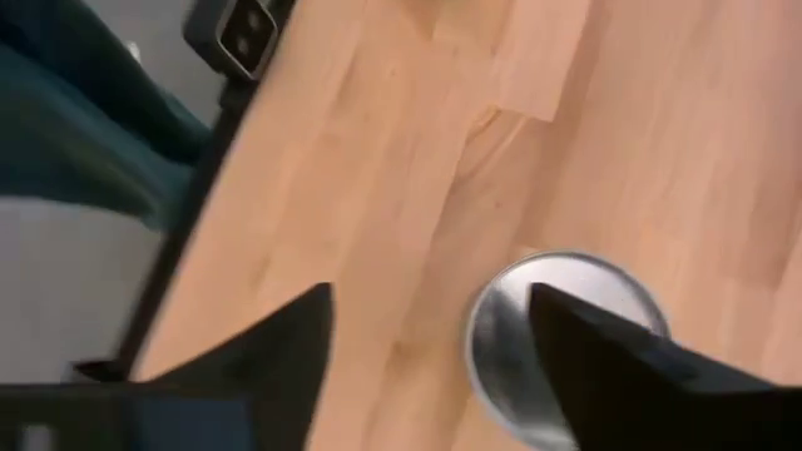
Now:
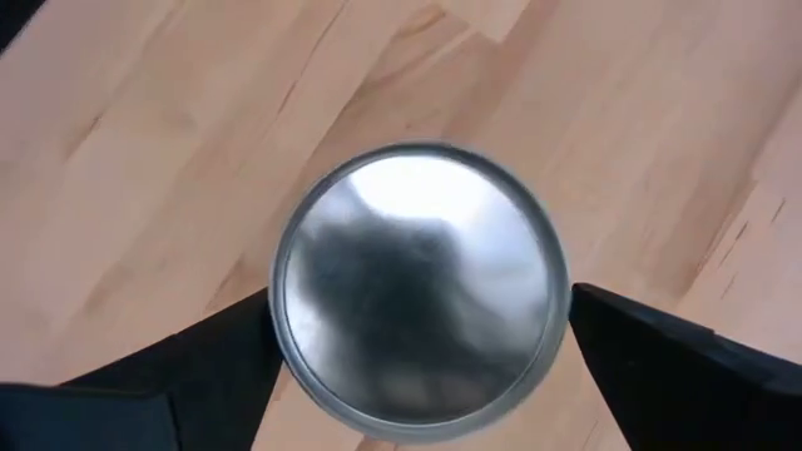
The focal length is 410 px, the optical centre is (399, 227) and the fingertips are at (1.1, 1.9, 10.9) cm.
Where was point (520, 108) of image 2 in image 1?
[584, 168]
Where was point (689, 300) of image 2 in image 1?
[786, 287]
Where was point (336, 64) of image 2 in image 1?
[428, 173]
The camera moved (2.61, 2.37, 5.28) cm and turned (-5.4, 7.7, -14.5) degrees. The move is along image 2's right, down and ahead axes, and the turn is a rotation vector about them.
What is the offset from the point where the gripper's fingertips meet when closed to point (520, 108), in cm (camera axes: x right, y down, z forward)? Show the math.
Match in image 1: (584, 168)
Lens distortion: small
Without the rotation = (584, 168) rotated by (5.4, -7.7, 14.5) degrees = (537, 172)
Shift in y = 172 - 108 = 64 px
Pixels from centre = 172 - 227 = -55 px
Depth = (focal length * move down - pixels from centre * move ahead) / shift = (410 * 2.37 - (-55) * 5.28) / 64 = (971.7 - (-290.4)) / 64 = 1262.1 / 64 = 19.7 cm
Right of the camera = (x - centre x) * depth / focal length = (520 - 399) * 19.7 / 410 = 5.8 cm
Down from the camera = (y - centre y) * depth / focal length = (108 - 227) * 19.7 / 410 = -5.7 cm
From the fingertips = (right, down, depth) - fingertips = (5.8, -5.7, 19.7) - (1.1, 1.9, 10.9) = (4.7, -7.6, 8.8) cm
Would closing now pinch that exact spot? no
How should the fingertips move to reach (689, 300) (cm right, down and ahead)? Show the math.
Match in image 1: (786, 287)
Lens distortion: small, but the shift is too small to rely on once the turn is undone
Estimated depth ≈ 19.2 cm
Right of the camera ≈ 13.8 cm
Down from the camera ≈ 3.5 cm
From the fingertips = (right, down, depth) - fingertips = (13.8, 3.5, 19.2) - (1.1, 1.9, 10.9) = (12.7, 1.6, 8.3) cm
Would closing now pinch that exact spot? no
